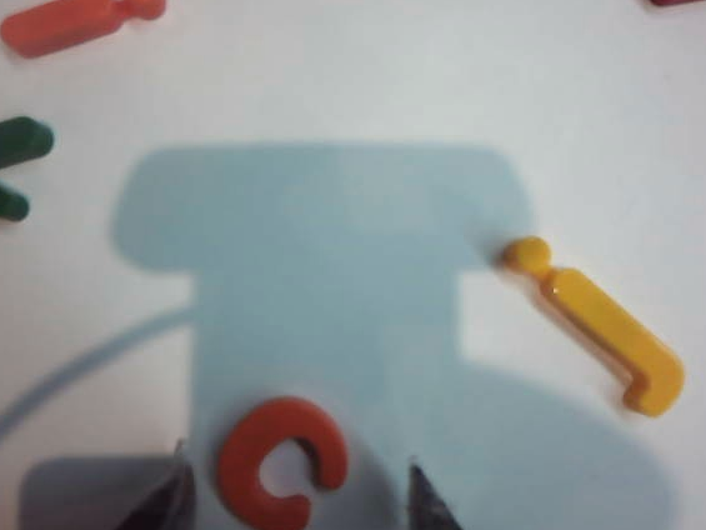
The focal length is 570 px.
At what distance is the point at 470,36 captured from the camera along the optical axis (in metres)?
0.117

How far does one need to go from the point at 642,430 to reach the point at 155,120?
0.374ft

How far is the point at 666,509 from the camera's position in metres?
0.111

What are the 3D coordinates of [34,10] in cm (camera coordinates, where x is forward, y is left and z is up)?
(11.1, 6.3, 5.0)

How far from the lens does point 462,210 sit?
11.4 centimetres

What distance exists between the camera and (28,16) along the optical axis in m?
0.111

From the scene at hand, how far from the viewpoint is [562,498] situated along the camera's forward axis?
11.1 centimetres

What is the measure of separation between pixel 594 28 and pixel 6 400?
139 mm

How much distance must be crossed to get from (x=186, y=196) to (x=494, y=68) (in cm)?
6.8

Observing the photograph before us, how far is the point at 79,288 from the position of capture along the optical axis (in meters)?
0.112

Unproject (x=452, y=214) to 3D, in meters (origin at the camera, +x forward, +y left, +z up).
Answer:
(0.114, -0.020, 0.010)

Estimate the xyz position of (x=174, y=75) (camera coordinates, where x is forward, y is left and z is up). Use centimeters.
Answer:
(11.6, 3.6, 3.9)

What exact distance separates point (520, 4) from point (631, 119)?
3.3 centimetres

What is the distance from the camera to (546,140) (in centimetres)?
11.5

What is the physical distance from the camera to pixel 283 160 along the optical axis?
0.376 feet

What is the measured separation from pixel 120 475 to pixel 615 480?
9.5 centimetres

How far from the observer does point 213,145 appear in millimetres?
115

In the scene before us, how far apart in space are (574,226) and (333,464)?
66 mm
